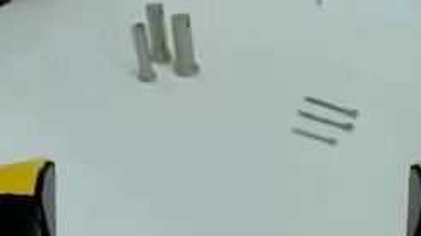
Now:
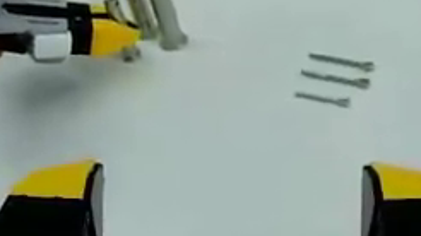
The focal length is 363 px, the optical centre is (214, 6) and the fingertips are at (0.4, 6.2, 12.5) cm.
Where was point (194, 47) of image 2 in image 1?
[203, 75]
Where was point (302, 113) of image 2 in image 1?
[295, 148]
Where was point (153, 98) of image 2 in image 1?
[164, 118]
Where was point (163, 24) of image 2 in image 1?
[179, 53]
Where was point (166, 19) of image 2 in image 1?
[183, 49]
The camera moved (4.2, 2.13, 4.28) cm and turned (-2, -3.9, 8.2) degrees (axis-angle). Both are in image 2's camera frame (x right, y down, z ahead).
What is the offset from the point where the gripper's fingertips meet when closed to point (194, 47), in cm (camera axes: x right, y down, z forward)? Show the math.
Same point in image 1: (203, 75)
Lens distortion: small
Without the rotation = (203, 75) rotated by (2, 3.9, -8.2) degrees = (237, 61)
Shift in x = 237 - 194 = 43 px
Pixels from centre = 237 - 214 = 23 px
Depth = (focal length · move right - pixels from centre · move ahead) / shift = (363 · 4.2 - 23 · 4.28) / 43 = (1524.6 - 98.44) / 43 = 1426.16 / 43 = 33.2 cm
Right of the camera = (x - centre x) · depth / focal length = (194 - 214) · 33.2 / 363 = -1.8 cm
Down from the camera = (y - centre y) · depth / focal length = (47 - 6) · 33.2 / 363 = 3.7 cm
From the fingertips = (right, down, depth) - fingertips = (-1.8, 3.7, 33.2) - (0.4, 6.2, 12.5) = (-2.2, -2.5, 20.7) cm
Between the fingers? no
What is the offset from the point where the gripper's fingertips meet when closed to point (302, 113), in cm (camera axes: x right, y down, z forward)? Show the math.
Same point in image 1: (295, 148)
Lens distortion: too large to triangulate
Estimated depth ≈ 22.6 cm
Right of the camera ≈ 5.7 cm
Down from the camera ≈ 7.1 cm
From the fingertips = (right, down, depth) - fingertips = (5.7, 7.1, 22.6) - (0.4, 6.2, 12.5) = (5.3, 0.9, 10.1) cm
Between the fingers? no
